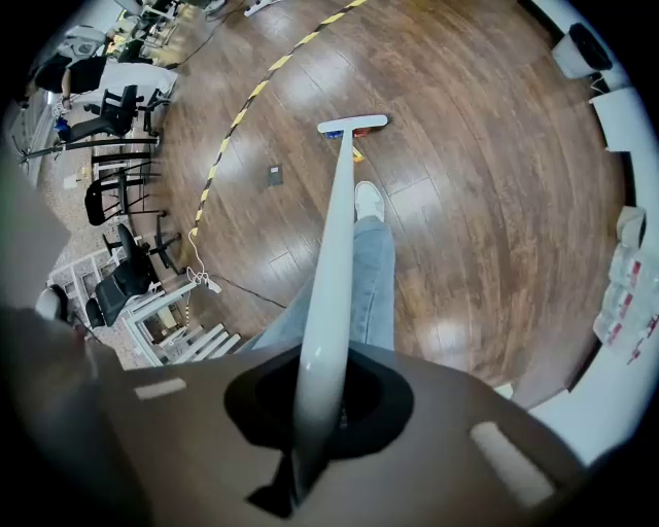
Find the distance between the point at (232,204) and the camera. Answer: 77.4 cm
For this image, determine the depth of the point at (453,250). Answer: 49.8 cm
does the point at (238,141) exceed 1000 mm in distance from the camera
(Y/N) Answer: N
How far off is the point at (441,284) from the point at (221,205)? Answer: 121.3 cm
